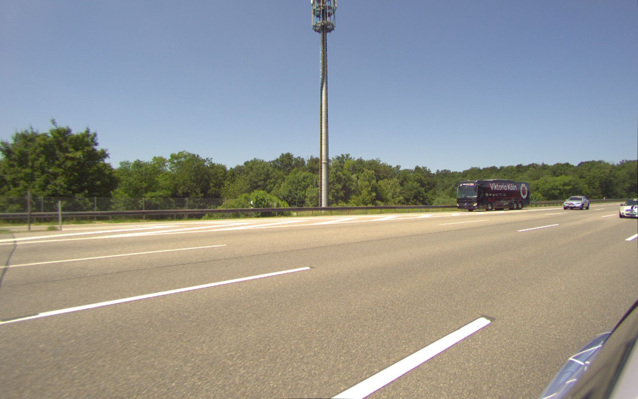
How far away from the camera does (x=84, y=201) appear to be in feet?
75.3

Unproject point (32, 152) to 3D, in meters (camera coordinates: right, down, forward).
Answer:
(-19.23, -2.83, 22.44)

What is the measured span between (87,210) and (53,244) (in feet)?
52.5

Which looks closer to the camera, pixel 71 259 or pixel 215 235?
pixel 71 259

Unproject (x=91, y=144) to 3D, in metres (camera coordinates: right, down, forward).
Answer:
(-17.18, -3.81, 25.42)

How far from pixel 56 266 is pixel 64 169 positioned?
21589mm

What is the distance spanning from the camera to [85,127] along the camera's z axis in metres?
25.7

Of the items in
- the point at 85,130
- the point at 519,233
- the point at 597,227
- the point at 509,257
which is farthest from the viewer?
the point at 85,130

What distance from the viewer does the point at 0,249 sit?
8327 millimetres

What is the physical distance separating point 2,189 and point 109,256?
21034 millimetres

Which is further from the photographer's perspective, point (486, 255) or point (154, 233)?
point (154, 233)

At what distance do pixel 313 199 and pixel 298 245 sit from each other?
176 ft

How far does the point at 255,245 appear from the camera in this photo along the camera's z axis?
31.2ft

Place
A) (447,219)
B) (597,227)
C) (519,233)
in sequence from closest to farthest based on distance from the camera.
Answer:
1. (519,233)
2. (597,227)
3. (447,219)

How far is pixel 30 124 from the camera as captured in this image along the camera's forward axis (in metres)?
24.1

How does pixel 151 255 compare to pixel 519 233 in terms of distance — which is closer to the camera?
pixel 151 255

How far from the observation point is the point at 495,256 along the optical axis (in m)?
8.12

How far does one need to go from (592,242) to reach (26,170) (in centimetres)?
3019

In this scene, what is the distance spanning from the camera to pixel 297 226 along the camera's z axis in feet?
50.4

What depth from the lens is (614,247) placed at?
965cm

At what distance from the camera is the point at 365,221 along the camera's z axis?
1852 cm

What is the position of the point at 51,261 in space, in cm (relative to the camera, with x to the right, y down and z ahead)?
(-568, 136, 711)

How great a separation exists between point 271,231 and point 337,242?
3.62 metres
